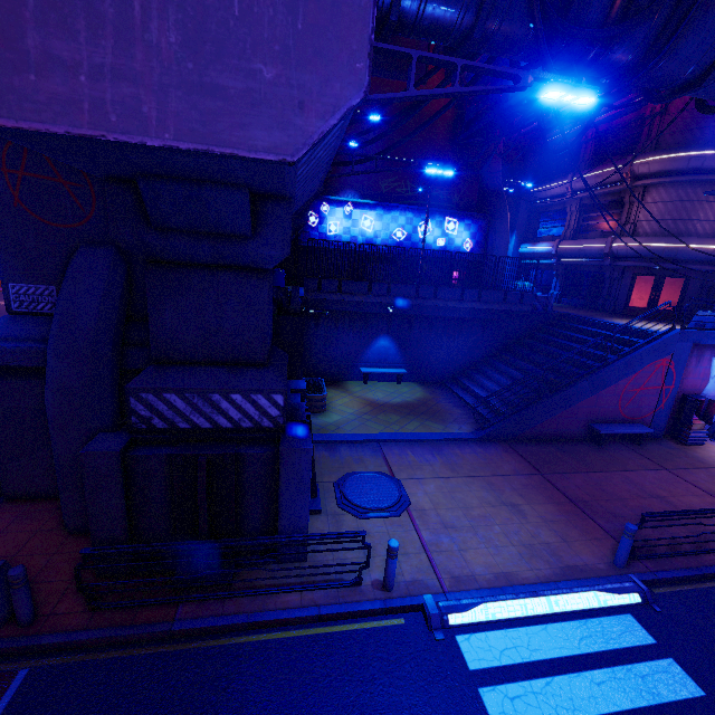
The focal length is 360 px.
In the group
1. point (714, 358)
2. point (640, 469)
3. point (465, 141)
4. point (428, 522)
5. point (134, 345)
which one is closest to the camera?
point (134, 345)

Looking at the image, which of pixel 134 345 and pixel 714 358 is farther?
pixel 714 358

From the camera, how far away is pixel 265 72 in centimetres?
346

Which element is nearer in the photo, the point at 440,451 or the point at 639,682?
the point at 639,682

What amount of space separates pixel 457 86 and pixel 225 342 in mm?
5504

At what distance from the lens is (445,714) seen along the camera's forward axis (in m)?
5.34

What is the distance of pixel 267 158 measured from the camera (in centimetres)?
365

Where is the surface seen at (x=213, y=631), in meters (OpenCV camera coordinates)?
(-2.49, 4.75, 6.19)

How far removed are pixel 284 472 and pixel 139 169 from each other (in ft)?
17.9

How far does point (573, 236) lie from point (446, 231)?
10.7m

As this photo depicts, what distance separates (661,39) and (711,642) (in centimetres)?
1125

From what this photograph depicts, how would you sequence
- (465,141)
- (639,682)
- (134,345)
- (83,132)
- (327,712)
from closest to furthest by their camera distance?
(83,132), (327,712), (639,682), (134,345), (465,141)

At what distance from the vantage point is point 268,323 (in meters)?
7.43

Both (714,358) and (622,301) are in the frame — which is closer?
(714,358)

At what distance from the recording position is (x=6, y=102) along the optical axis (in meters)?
3.18

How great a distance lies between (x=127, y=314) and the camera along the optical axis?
8438 mm

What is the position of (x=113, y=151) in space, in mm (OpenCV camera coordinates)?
(-2755, -2327, 4035)

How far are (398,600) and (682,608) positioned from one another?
19.7ft

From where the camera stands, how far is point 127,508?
6688 millimetres

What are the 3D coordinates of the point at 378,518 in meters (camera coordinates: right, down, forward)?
(0.52, 4.09, 9.05)

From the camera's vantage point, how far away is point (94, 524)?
21.5 feet

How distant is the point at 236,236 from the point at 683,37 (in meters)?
9.05

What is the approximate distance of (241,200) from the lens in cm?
571
